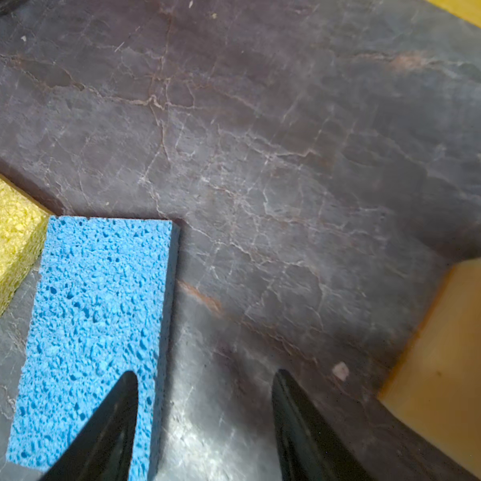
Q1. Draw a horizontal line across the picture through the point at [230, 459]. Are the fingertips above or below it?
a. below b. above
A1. b. above

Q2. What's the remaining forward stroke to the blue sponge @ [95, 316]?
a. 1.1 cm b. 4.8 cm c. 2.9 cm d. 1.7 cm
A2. b. 4.8 cm

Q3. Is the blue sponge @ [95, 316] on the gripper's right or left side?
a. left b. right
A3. a. left

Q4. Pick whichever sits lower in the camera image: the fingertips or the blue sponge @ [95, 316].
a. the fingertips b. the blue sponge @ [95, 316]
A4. a. the fingertips

